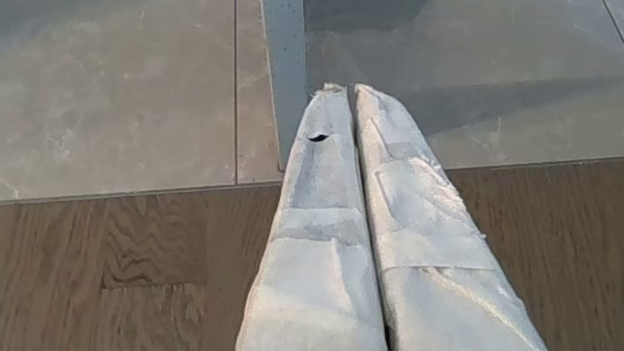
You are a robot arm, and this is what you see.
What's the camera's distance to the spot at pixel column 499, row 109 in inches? Approximately 37.1 inches.
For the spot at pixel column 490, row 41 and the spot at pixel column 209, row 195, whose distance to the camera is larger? The spot at pixel column 490, row 41.
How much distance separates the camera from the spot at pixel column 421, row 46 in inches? Approximately 39.8 inches.
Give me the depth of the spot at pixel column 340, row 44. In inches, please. Approximately 40.0 inches.
